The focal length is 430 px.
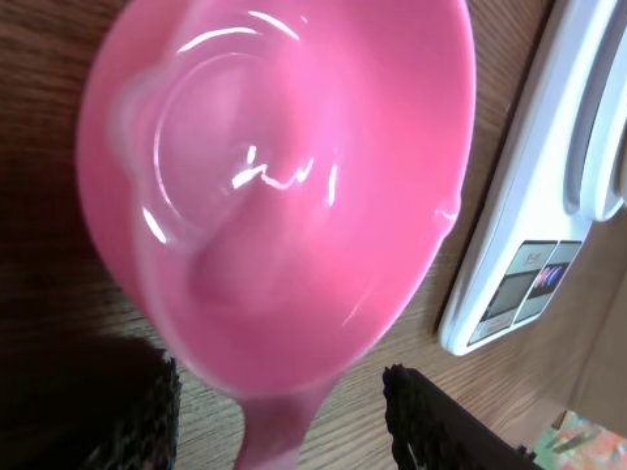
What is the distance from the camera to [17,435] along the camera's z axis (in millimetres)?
73

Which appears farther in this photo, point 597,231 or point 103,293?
point 597,231

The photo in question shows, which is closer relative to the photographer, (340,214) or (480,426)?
(480,426)

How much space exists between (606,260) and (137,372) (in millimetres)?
635

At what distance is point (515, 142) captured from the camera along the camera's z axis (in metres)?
0.180

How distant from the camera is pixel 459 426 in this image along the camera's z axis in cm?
6.8

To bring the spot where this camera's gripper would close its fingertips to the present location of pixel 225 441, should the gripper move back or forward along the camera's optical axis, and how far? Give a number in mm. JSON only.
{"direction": "forward", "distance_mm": 23}

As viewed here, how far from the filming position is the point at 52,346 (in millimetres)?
73

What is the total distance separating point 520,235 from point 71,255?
0.168 meters

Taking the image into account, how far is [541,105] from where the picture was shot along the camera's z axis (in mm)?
173

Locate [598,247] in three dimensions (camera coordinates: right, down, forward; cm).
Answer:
(31.7, 1.4, 48.5)

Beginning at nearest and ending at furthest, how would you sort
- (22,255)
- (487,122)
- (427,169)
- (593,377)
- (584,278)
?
(22,255), (427,169), (487,122), (584,278), (593,377)

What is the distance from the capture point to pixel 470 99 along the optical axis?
0.083m

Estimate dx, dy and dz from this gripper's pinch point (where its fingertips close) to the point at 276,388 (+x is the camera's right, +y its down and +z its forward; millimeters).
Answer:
(0, -9, -26)

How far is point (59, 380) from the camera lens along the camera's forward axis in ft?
0.249

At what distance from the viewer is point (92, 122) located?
2.53 inches

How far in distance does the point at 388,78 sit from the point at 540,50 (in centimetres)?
12.7

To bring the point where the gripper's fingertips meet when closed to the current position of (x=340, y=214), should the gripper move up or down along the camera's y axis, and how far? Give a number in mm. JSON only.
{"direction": "up", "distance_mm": 39}

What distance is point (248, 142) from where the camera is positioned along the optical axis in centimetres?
8.4

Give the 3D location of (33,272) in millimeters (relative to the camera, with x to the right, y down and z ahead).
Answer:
(-46, 6, 67)

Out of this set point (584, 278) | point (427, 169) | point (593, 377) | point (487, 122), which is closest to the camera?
point (427, 169)

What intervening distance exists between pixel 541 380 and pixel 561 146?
426mm

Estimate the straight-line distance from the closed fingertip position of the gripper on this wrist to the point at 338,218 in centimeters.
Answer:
4.0

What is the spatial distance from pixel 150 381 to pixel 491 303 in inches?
6.26

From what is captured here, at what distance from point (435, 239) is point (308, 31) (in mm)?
50

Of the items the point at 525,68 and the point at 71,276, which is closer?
the point at 71,276

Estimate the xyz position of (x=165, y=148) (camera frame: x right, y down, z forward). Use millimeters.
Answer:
(-26, -15, 72)
